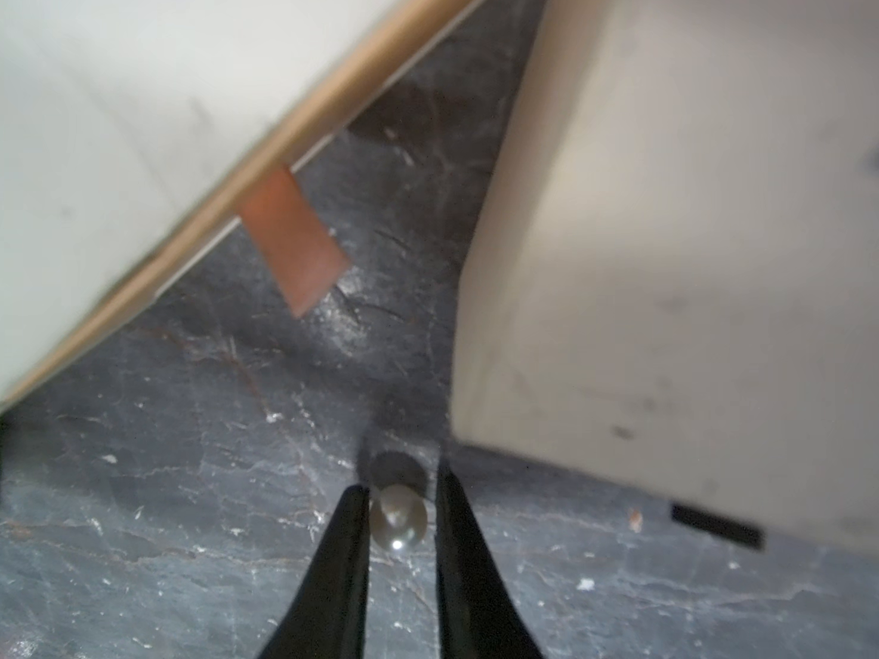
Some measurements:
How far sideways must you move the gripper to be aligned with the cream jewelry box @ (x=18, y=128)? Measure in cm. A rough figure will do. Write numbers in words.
Four centimetres to the left

